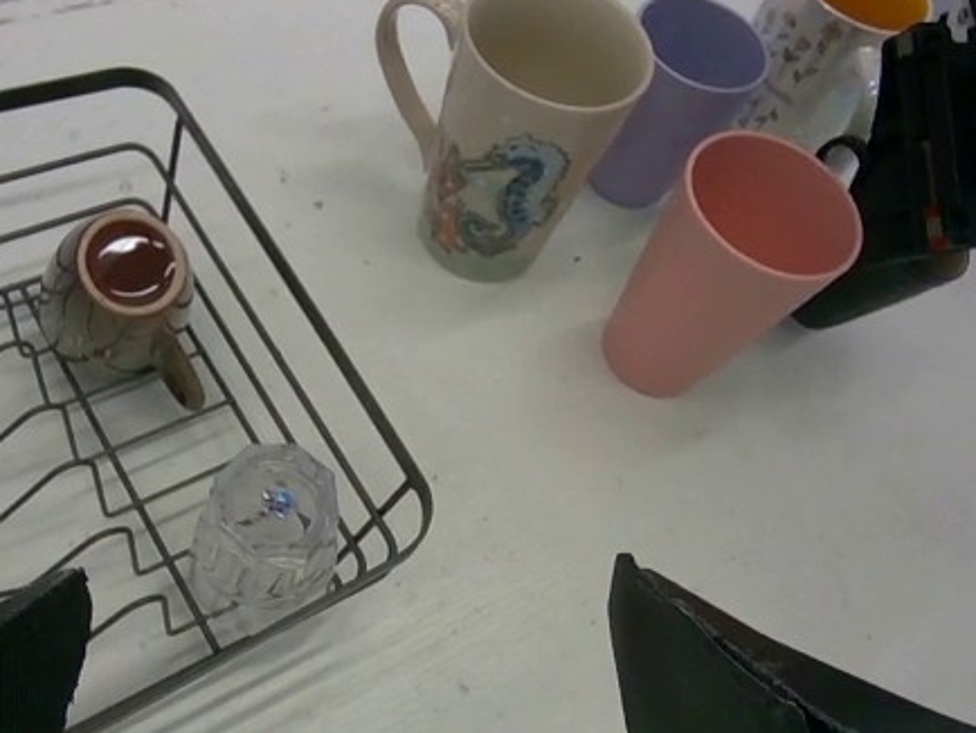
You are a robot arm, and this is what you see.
**Left or right of the claw is the lavender tumbler?**
right

**Is the cream printed mug on the gripper's right or left side?**
right

**from the fingertips, is the brown cup under 50 centimetres away**
yes

